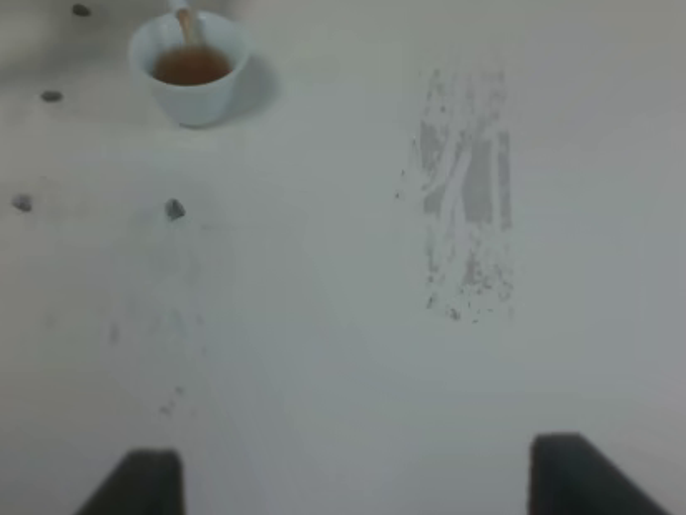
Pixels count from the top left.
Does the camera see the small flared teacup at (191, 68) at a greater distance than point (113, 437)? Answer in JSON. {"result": true}
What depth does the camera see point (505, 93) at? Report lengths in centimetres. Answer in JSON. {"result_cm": 54.5}
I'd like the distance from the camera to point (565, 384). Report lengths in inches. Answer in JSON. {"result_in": 16.9}
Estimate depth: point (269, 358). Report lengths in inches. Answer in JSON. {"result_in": 16.9}
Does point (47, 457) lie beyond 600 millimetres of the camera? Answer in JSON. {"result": false}
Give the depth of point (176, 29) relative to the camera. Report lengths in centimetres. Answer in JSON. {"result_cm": 49.7}
